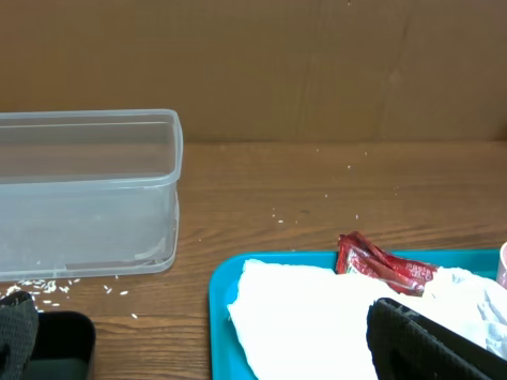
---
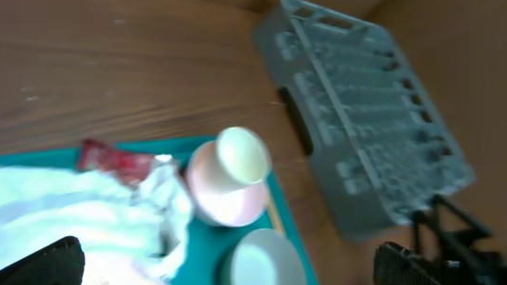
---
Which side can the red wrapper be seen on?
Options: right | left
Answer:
left
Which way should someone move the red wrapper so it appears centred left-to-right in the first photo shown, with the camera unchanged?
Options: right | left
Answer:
left
